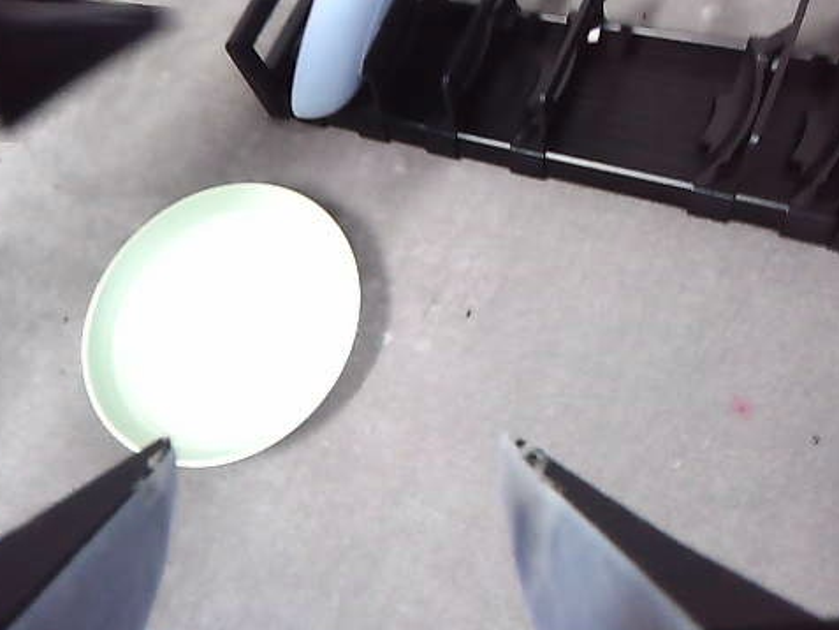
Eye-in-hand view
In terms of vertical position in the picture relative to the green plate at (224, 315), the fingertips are further down.
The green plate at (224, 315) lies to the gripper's left.
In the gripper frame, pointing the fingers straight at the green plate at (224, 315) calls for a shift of 9 cm to the left and 13 cm down.
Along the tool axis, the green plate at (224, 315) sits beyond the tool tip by 40 cm.
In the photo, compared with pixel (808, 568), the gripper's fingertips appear higher.
